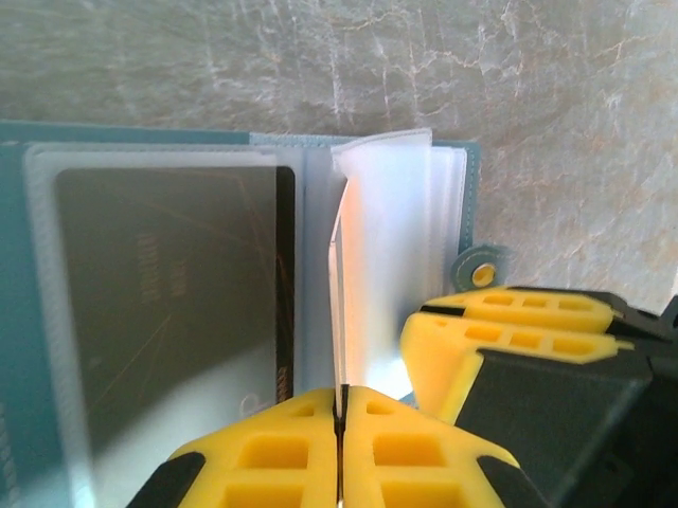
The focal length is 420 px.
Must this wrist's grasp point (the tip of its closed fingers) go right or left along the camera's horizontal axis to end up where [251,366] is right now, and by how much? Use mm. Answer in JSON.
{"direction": "left", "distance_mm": 25}

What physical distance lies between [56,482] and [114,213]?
0.201 ft

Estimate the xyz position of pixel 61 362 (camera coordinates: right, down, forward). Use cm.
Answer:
(-5.8, 2.3, 8.7)

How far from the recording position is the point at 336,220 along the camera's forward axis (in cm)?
12.3

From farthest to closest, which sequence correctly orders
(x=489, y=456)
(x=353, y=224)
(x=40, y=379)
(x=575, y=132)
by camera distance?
1. (x=575, y=132)
2. (x=353, y=224)
3. (x=40, y=379)
4. (x=489, y=456)

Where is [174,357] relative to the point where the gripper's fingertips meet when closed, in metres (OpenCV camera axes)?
(-0.041, -0.009, 0.010)

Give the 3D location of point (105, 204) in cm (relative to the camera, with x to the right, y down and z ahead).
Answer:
(-4.8, -1.1, 8.7)

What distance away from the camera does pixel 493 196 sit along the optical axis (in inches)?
7.45

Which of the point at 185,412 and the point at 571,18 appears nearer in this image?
the point at 185,412

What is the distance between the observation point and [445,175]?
6.28 inches

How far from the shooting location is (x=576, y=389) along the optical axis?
10.1 cm

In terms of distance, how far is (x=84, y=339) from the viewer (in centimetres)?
8.9

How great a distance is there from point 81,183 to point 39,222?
0.035 ft

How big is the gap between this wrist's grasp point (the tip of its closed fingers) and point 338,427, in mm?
21

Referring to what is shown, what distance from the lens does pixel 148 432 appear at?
4.07 inches

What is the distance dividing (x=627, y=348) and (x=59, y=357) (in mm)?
137

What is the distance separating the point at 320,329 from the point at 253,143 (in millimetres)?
60

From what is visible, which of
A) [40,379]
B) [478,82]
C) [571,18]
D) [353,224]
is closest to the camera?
[40,379]

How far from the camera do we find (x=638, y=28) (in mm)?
267

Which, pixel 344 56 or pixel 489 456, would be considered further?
pixel 344 56

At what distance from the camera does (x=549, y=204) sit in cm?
23.1

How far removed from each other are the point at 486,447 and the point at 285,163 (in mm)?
83

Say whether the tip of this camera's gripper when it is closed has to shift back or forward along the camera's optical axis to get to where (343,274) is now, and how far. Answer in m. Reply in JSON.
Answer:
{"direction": "forward", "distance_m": 0.037}

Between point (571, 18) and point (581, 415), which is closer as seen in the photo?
point (581, 415)

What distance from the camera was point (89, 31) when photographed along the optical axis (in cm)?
7.9

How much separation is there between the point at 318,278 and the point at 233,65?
0.207 ft

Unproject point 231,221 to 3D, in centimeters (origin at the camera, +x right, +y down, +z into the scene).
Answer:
(-2.6, -0.9, 10.6)
